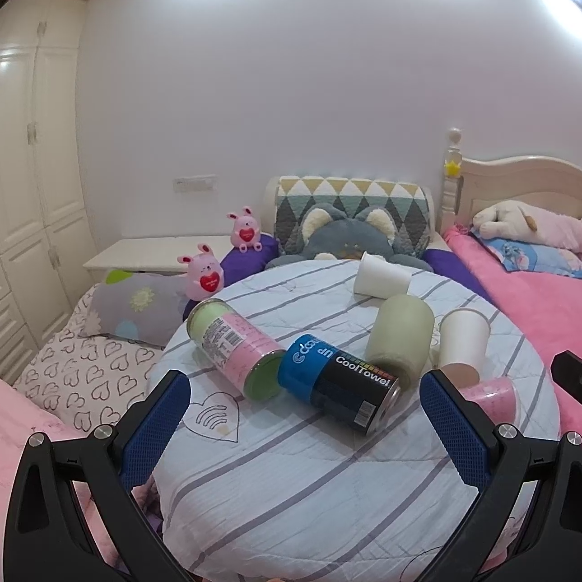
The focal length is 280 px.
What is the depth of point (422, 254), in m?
1.059
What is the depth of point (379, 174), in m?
1.183
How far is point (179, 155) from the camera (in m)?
1.225
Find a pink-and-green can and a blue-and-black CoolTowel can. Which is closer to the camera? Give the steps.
Pink-and-green can: pixel (237, 347), depth ≈ 26.9 cm
Blue-and-black CoolTowel can: pixel (339, 385), depth ≈ 23.9 cm
Compare the depths: 23.9 < 26.9
Answer: blue-and-black CoolTowel can
